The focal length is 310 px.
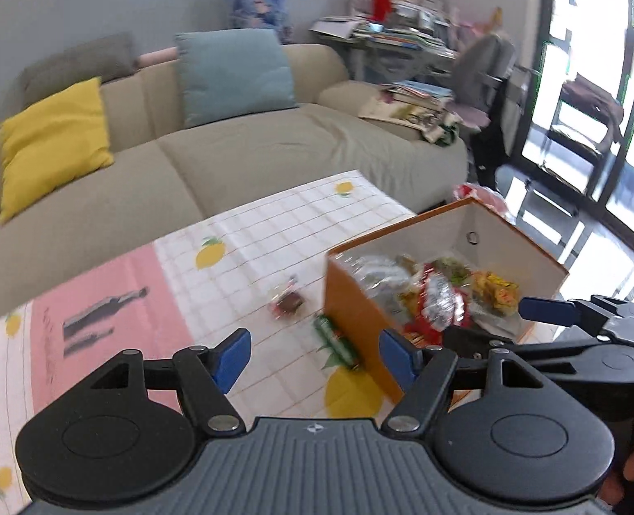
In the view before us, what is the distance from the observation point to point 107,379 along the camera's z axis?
0.222ft

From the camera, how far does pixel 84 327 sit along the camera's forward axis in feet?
1.218

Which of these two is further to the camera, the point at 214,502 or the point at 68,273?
the point at 68,273

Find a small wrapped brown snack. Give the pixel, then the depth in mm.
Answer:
(287, 304), 405 mm

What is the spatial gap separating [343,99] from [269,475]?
1397 millimetres

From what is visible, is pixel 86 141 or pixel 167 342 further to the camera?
pixel 86 141

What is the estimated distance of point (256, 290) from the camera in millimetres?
450

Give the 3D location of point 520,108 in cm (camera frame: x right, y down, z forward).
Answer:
(92.7, -68.1, 104.6)

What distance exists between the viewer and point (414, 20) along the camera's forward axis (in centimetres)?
134.6

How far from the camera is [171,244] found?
522 mm

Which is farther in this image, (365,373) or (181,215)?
(181,215)

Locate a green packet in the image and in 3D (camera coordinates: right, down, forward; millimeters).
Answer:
[334,340], at (21, 103, 369)

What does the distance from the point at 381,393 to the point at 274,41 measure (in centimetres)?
130.6

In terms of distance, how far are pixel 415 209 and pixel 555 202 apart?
1531 mm

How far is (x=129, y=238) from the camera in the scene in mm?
538

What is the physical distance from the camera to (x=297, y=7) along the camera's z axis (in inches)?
46.32

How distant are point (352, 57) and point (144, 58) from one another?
105.3cm

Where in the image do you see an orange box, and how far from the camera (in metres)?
(350,316), 0.342 metres

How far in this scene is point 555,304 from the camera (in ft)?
0.561

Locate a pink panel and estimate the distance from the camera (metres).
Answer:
(108,316), 0.392 metres

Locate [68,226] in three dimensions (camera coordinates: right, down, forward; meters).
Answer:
(-0.586, -0.076, 0.545)
